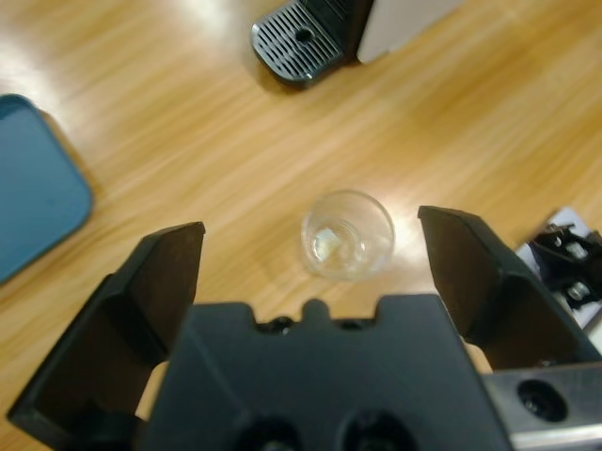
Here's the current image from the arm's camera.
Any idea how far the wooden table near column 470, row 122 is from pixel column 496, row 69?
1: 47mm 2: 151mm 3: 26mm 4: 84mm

4

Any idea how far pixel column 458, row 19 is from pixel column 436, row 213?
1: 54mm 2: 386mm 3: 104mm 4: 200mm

2

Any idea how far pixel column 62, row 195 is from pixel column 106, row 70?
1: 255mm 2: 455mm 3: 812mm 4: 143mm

4

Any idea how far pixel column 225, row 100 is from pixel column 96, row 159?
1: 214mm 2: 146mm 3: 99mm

2

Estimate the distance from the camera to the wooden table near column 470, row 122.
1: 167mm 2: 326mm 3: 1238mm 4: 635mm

2

